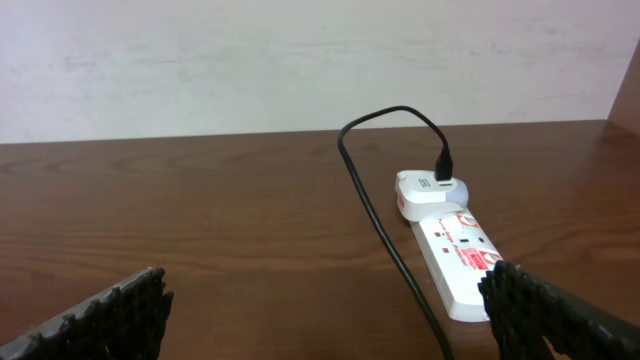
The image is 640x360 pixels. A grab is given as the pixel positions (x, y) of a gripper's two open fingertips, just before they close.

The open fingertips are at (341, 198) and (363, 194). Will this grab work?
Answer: No

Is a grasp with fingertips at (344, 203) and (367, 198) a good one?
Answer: No

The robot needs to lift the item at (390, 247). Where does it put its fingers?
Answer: [[361, 229], [390, 224]]

